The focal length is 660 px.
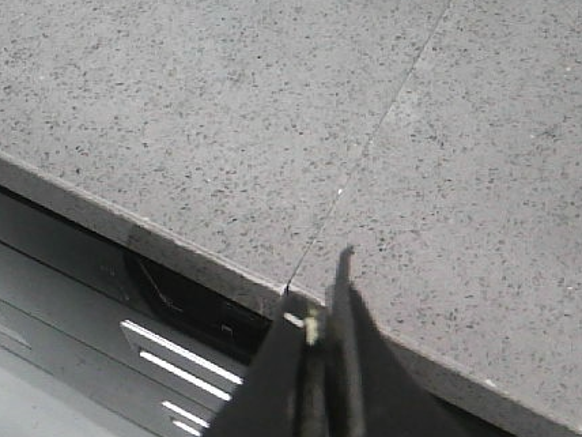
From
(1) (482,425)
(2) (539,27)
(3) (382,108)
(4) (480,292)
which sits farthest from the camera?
(2) (539,27)

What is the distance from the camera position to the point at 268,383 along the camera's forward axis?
0.284 feet

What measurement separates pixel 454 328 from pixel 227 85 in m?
0.175

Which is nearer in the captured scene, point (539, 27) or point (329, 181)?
point (329, 181)

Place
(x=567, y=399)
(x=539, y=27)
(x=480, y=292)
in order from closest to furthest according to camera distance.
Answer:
(x=567, y=399), (x=480, y=292), (x=539, y=27)

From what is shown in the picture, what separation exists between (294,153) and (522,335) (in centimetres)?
13.8

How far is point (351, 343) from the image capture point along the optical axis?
96mm

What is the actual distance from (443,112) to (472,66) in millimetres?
39

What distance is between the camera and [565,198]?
32.4 centimetres

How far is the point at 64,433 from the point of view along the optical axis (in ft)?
3.676

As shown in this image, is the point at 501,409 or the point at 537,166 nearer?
the point at 501,409

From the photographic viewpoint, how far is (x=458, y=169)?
332 millimetres

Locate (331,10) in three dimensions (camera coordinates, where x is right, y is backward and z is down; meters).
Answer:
(0.024, -0.391, -0.125)

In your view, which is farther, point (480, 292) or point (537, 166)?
point (537, 166)

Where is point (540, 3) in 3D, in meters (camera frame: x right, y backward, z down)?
(0.152, -0.393, -0.131)

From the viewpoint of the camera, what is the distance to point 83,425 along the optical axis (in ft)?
3.692

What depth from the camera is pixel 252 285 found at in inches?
12.15

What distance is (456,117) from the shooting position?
0.349 m

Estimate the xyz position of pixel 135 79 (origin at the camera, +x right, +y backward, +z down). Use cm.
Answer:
(-8.5, -36.4, -7.6)

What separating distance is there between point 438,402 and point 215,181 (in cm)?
15.0

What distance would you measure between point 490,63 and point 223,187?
0.551 ft

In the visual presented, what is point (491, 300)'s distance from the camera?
0.298 m

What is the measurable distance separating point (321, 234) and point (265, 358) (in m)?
0.223
